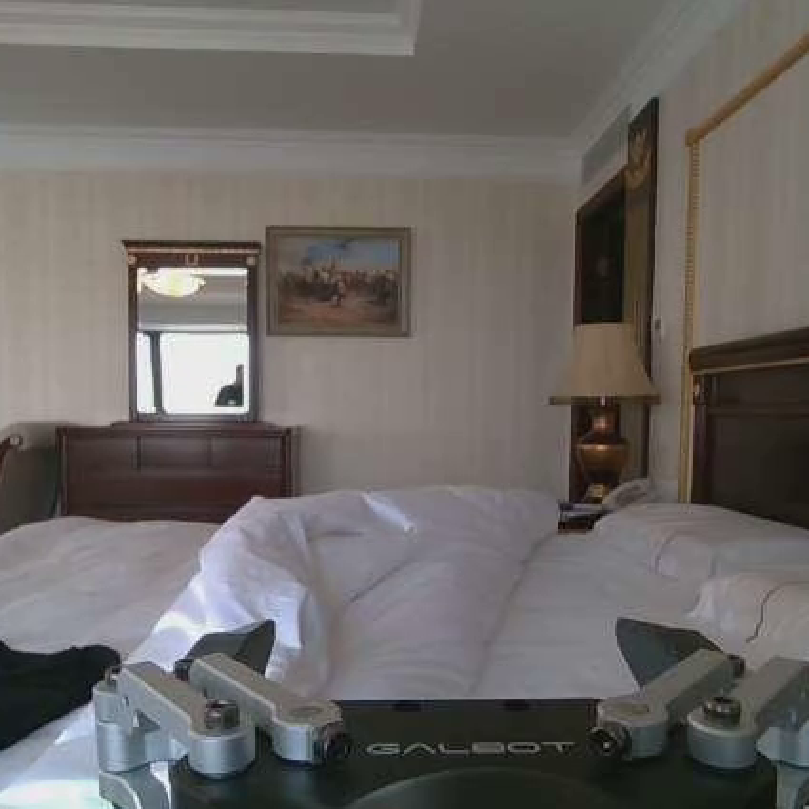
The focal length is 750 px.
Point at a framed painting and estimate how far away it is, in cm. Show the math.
Position in the image: (337, 280)
Edge pixels: (268, 280), (407, 282)
Size in pixels = √((407 - 268)² + (282 - 280)²) = 139 px
Real size ≈ 76.9 cm
Depth = focal length · real size / size in pixels = 750 · 76.9 / 139 = 414.9 cm
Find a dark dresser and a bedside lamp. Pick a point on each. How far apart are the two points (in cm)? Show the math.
Dark dresser: pixel (130, 471), depth ≈ 371.8 cm
Bedside lamp: pixel (608, 375), depth ≈ 289.4 cm
Gap across the image ≈ 218.1 cm
Depth gap = 371.8 - 289.4 = 82.4 cm
Straight-line distance = √(gap across the image² + depth gap²) = √(218.1² + 82.4²) = 233.1 cm
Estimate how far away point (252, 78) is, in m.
3.419
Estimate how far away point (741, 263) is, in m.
2.349
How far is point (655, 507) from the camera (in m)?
2.313
